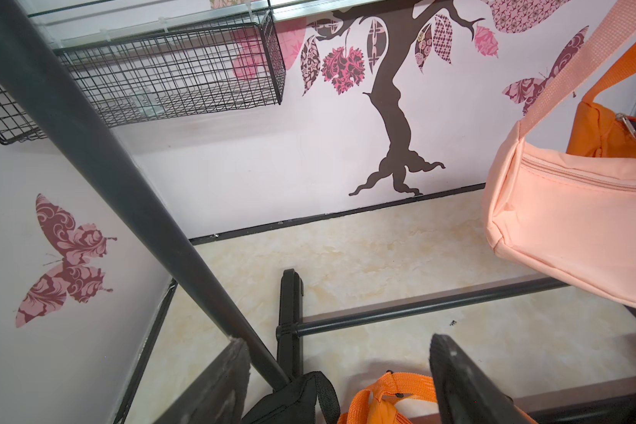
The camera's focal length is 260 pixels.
How far must the fingertips go to be at the orange bag seen at (607, 134)?
a) 0.245 m b) 0.363 m
b

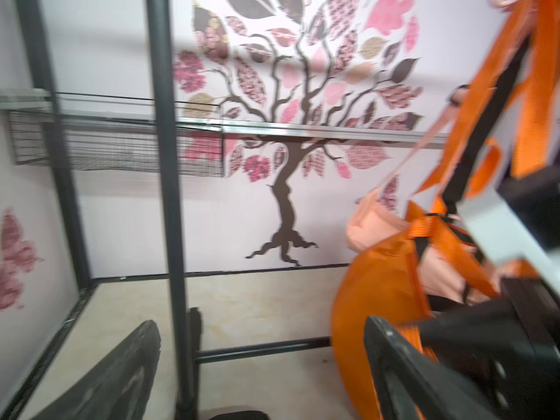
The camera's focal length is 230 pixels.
How far must the fingertips go to be at the strap seen at (530, 153)?
a) 0.658 m b) 0.371 m
b

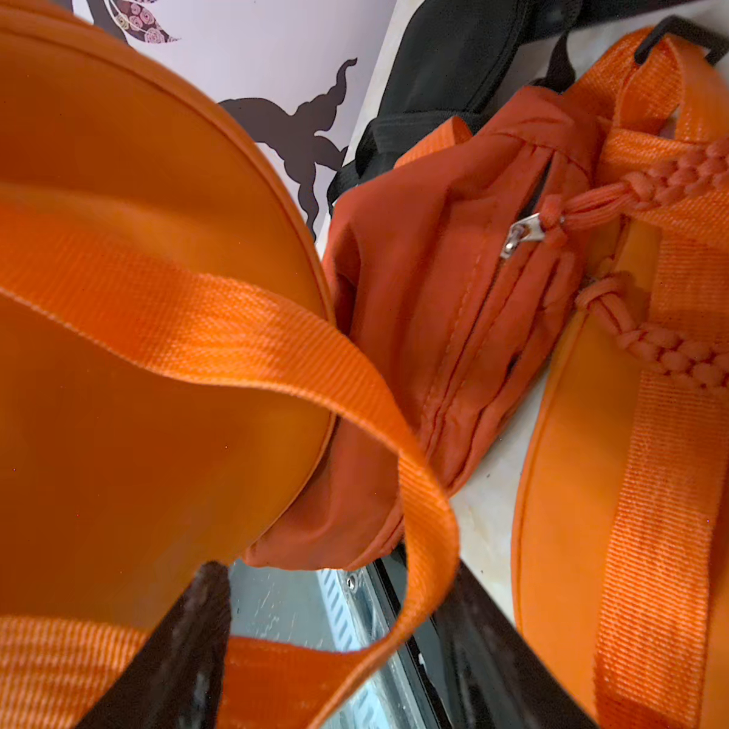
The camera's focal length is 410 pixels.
How far must the fingertips go to be at the bright orange bag seen at (721, 545)?
a) 0.117 m b) 0.067 m
a

